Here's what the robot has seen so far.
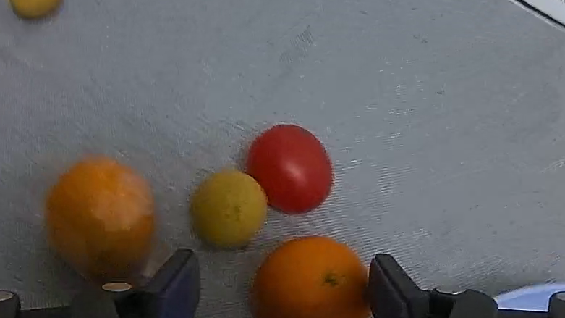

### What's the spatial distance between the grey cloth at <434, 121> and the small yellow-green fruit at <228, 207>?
I'd say 11.6 cm.

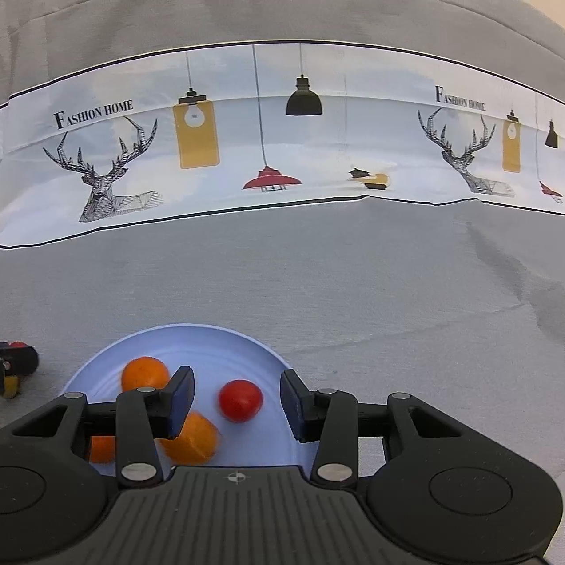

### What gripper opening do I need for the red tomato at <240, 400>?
About 3.2 cm, judging by the image.

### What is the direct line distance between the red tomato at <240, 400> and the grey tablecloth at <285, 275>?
Around 15.0 cm.

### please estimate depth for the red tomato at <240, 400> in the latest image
That's 22.7 cm.

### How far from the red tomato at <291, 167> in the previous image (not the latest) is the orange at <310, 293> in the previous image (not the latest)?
It's about 6.6 cm.

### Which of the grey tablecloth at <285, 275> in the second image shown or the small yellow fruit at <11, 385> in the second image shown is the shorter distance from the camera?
The closer one is the small yellow fruit.

